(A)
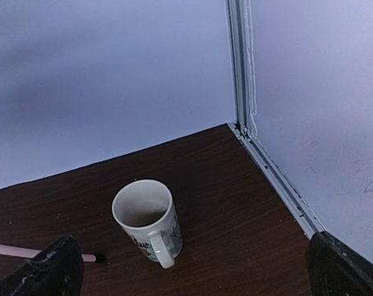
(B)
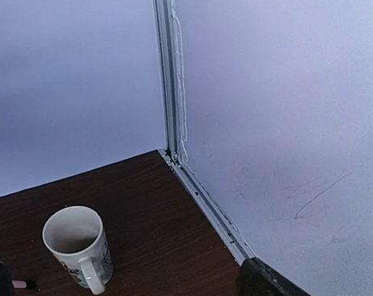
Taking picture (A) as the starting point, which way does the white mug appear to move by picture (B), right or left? left
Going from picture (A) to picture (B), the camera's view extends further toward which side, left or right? right
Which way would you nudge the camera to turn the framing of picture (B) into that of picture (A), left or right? left
